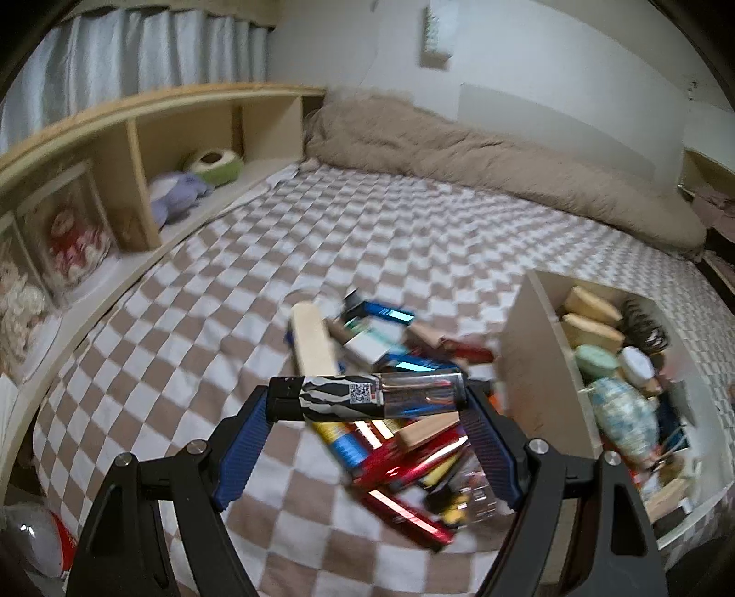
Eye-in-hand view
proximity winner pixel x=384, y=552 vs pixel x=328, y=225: Pixel x=384, y=552.
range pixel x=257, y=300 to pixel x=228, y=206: 35.7 centimeters.
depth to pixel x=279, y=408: 10.3 centimeters.
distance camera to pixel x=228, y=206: 56.5 centimeters.
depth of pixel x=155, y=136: 46.5 centimeters.
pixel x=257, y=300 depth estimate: 35.6 centimeters.
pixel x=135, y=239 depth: 37.9 centimeters.
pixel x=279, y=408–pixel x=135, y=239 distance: 50.6 centimeters.
